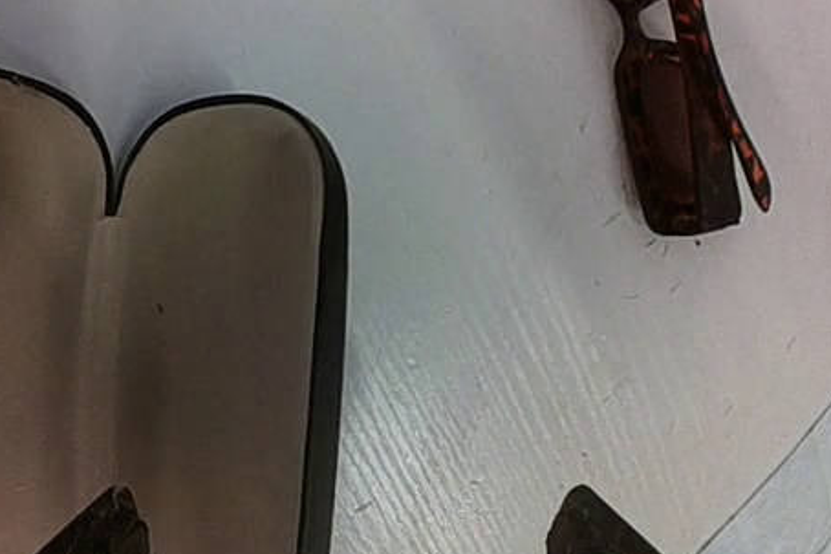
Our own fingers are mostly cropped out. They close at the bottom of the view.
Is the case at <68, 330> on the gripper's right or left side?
left

